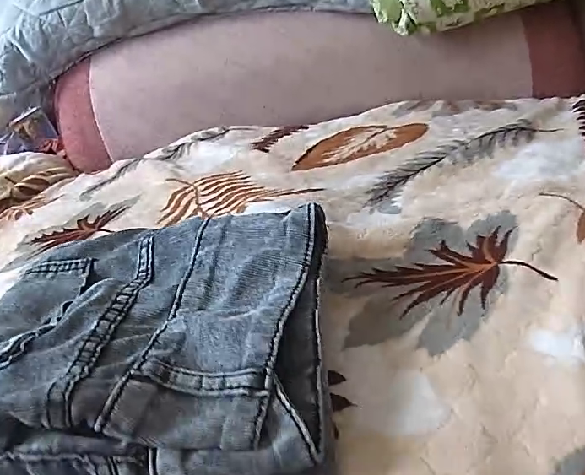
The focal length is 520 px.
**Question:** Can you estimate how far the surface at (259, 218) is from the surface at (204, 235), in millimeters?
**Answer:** 35 mm

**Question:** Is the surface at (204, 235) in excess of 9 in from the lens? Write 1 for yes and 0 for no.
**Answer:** 1

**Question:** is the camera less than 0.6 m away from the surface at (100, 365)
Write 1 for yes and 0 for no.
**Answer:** 1

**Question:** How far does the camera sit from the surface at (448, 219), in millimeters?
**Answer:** 380 mm

